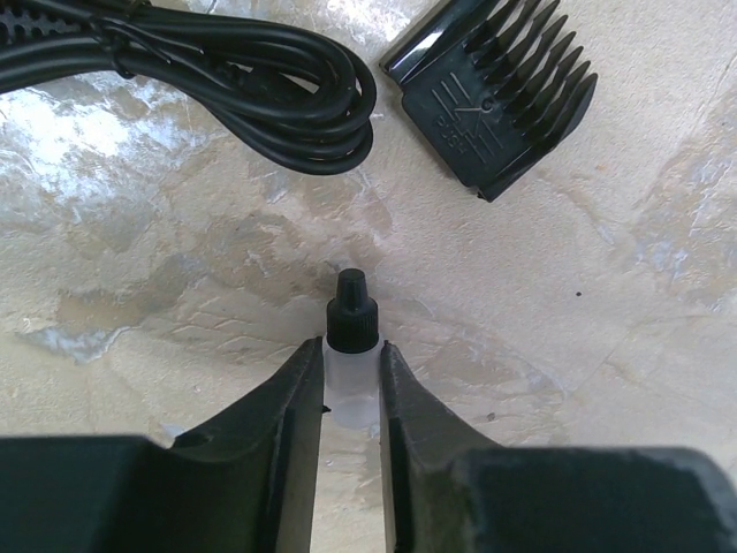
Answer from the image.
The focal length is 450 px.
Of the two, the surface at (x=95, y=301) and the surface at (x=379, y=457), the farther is the surface at (x=379, y=457).
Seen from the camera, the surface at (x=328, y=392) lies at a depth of 14.5 centimeters.
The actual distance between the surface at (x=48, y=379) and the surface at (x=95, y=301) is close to 3.3 centimeters.
